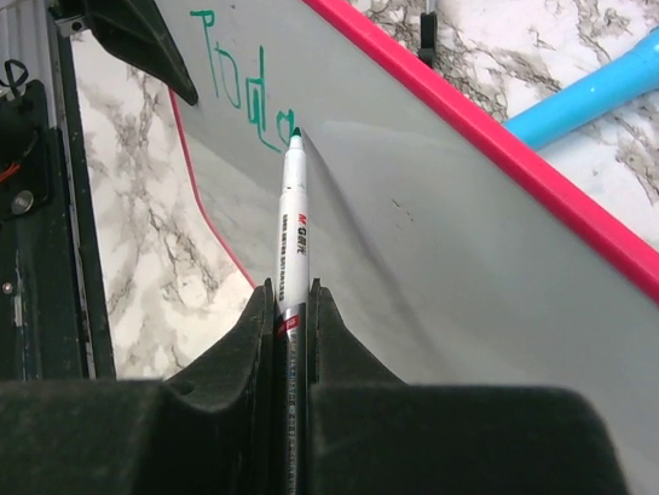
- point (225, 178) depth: 12 inches
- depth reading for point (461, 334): 6 inches
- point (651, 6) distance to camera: 17 inches
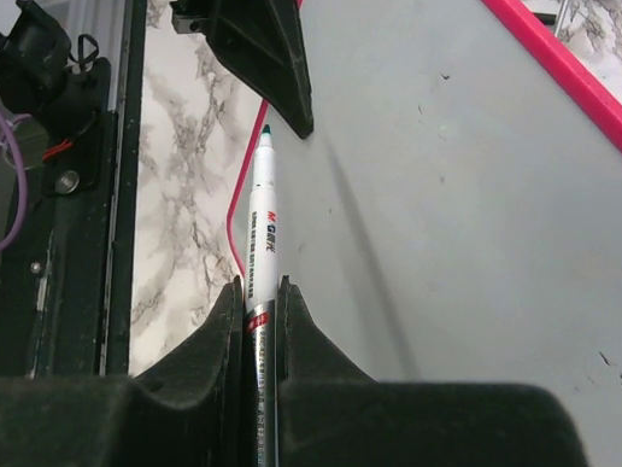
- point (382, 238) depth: 8 inches
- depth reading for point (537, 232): 6 inches
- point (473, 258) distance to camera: 7 inches
